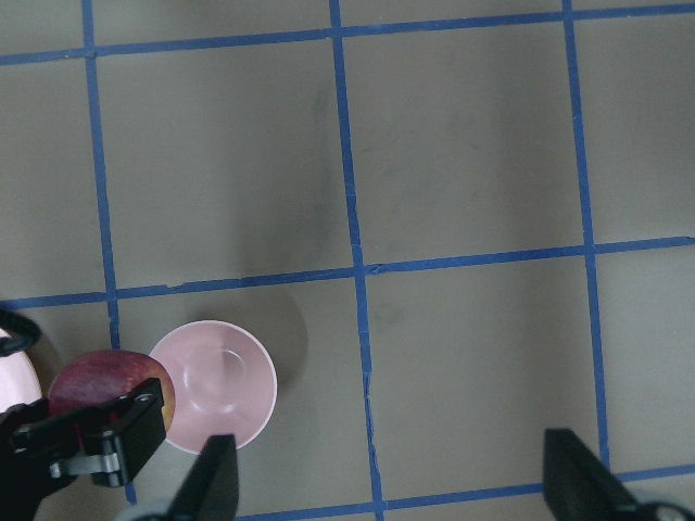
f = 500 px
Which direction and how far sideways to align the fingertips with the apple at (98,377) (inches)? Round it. 7 left
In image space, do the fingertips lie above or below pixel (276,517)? above
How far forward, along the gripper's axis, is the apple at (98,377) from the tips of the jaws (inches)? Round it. 6
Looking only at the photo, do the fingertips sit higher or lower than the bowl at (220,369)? lower
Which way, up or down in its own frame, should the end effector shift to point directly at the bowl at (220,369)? down
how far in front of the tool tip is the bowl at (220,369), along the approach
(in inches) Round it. 13
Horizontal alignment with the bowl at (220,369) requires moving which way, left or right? left
